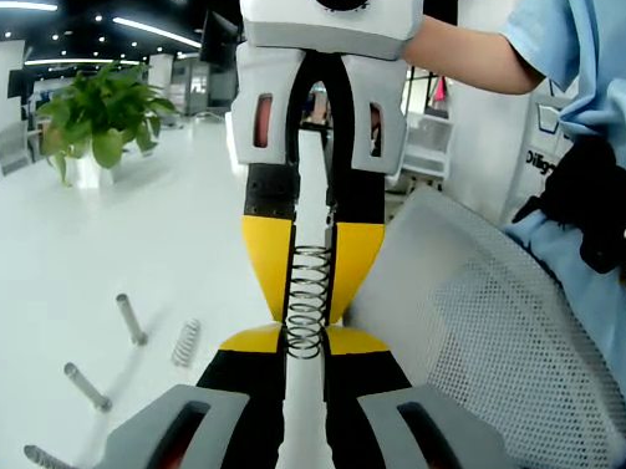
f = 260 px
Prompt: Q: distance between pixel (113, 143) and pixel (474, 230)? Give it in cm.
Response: Roughly 62 centimetres in a straight line.

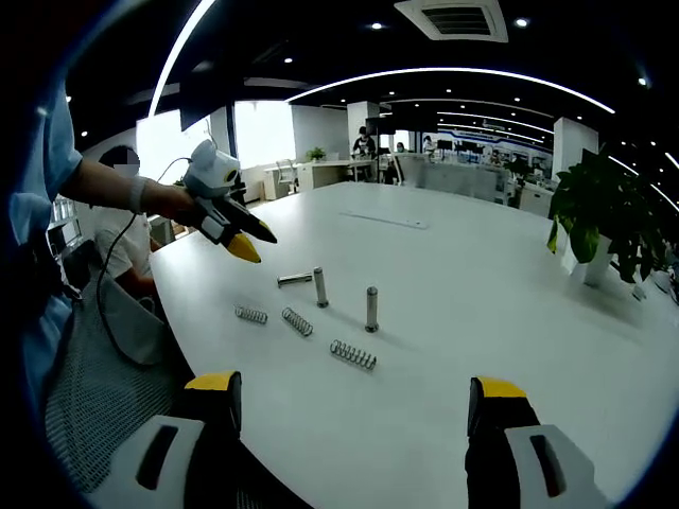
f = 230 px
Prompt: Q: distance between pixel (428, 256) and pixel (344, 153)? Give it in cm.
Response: Roughly 625 centimetres in a straight line.

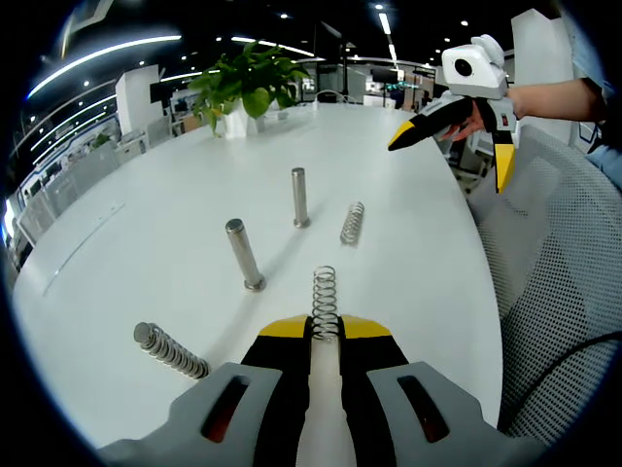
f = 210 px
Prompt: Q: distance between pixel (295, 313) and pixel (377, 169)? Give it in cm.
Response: Roughly 27 centimetres in a straight line.

